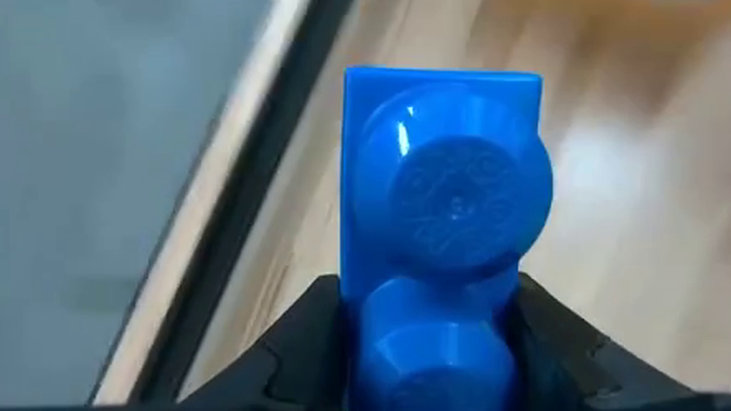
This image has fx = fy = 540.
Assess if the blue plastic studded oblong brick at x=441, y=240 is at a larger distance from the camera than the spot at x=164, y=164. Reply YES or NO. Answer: NO
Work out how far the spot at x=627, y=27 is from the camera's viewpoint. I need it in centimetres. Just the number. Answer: 30.0
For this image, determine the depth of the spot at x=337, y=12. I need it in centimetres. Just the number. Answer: 31.4
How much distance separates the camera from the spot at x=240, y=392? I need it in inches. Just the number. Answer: 2.4
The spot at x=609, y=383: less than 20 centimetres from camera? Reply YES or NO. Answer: YES
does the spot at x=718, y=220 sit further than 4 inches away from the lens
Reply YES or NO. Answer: YES
